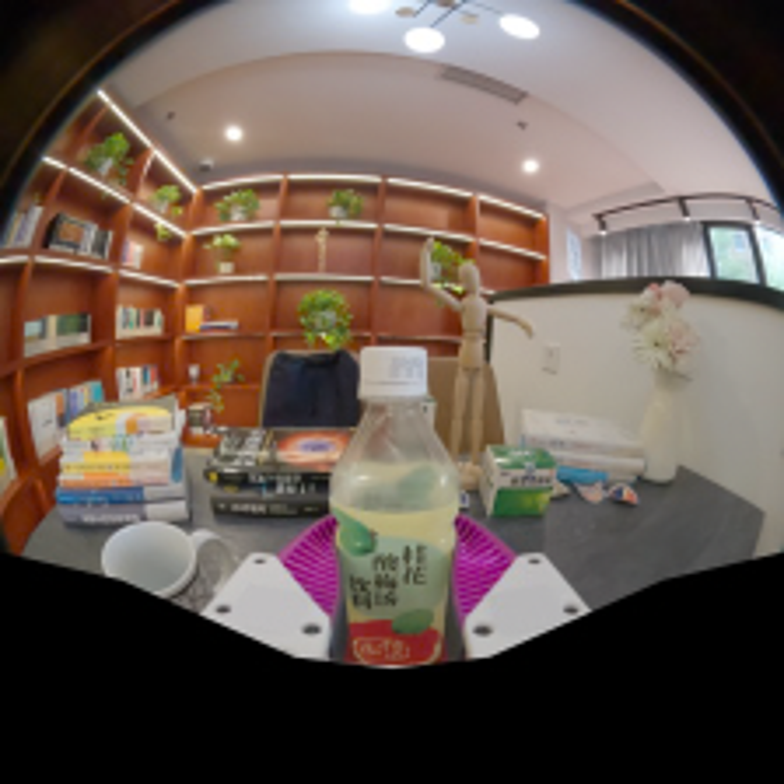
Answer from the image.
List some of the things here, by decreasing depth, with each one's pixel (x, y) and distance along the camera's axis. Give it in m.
- green potted plant: [225, 372], 2.226 m
- green potted plant: [446, 260], 2.195 m
- green potted plant: [327, 316], 2.106 m
- green potted plant: [344, 204], 2.050 m
- wooden bookshelf: [194, 281], 2.004 m
- green potted plant: [222, 246], 1.957 m
- green potted plant: [243, 204], 1.881 m
- book: [540, 428], 0.479 m
- wooden mannequin figure: [474, 313], 0.412 m
- green and white box: [516, 481], 0.350 m
- book: [257, 505], 0.331 m

